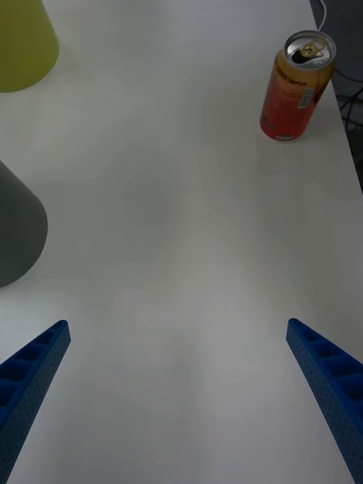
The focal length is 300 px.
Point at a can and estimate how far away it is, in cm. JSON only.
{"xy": [298, 78], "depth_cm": 29.8}
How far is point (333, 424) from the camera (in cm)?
10.9
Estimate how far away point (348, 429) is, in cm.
9.8
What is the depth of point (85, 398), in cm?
35.1
